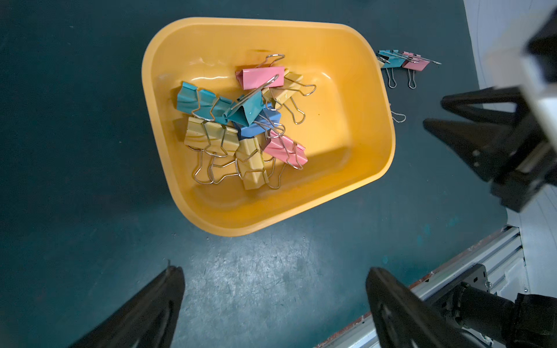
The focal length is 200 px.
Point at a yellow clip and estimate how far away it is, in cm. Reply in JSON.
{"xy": [254, 177], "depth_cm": 20.7}
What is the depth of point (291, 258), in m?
0.24
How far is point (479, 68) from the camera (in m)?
0.46
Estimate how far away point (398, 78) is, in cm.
33.8
